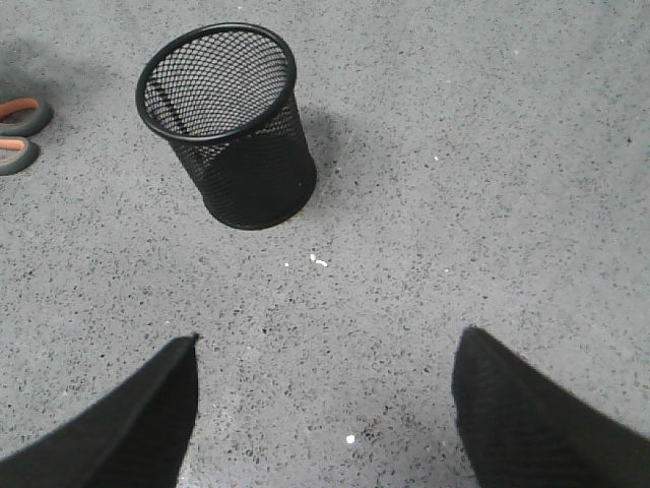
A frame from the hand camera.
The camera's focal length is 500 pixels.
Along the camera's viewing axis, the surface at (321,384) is 10.9in out.
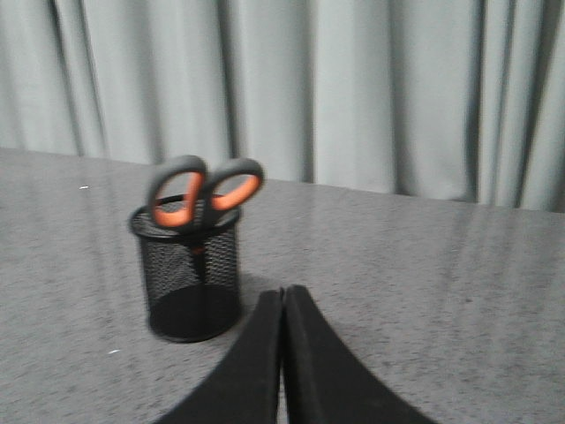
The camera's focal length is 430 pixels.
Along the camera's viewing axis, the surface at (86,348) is 13.7in out.
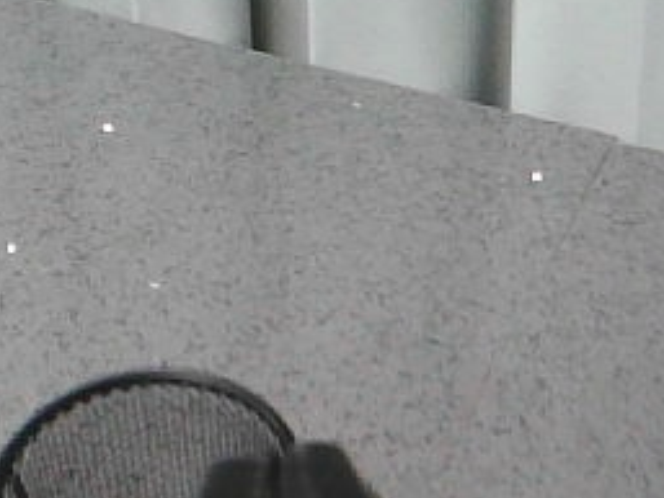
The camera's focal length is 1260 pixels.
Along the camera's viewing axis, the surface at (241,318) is 21.5in out.
